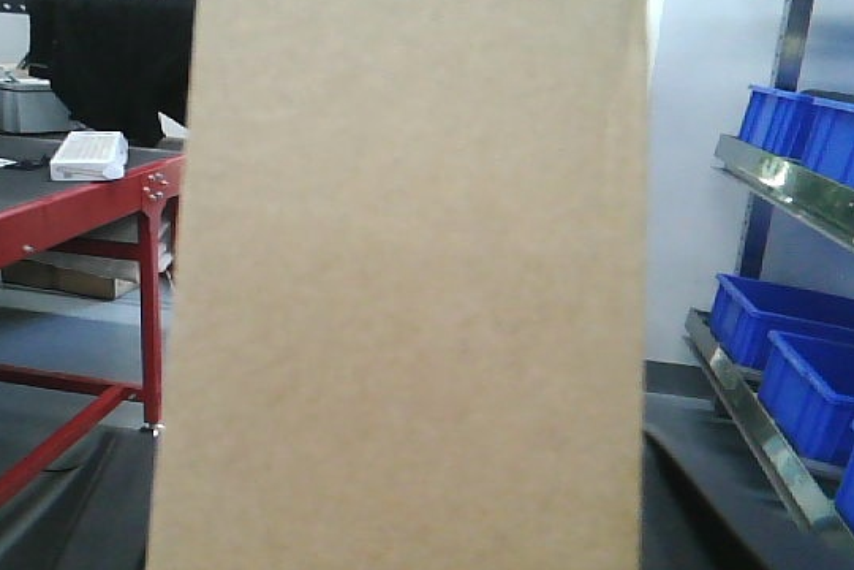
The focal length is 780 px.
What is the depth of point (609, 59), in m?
0.078
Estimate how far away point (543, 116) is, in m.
0.079
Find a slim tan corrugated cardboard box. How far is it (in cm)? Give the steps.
Pixel: (400, 230)
Edges: (175, 288), (645, 298)
Apparent size = sqrt((645 - 175)^2 + (298 - 288)^2) = 470 px
Real size ≈ 4.7 cm
Distance from the camera = focal length * real size / apparent size = 780 * 4.7 / 470 = 7.8 cm
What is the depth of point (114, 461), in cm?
9.3
